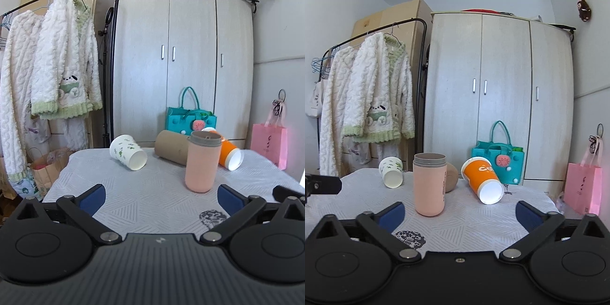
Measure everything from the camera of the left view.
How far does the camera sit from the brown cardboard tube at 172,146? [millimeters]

roughly 430 mm

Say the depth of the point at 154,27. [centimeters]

roughly 90.0 cm

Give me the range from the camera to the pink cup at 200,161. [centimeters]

roughly 30.2 cm

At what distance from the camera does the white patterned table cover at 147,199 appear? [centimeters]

roughly 31.1 cm

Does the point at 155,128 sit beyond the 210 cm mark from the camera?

no

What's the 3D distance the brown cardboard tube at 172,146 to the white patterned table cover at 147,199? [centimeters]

roughly 16.6 cm

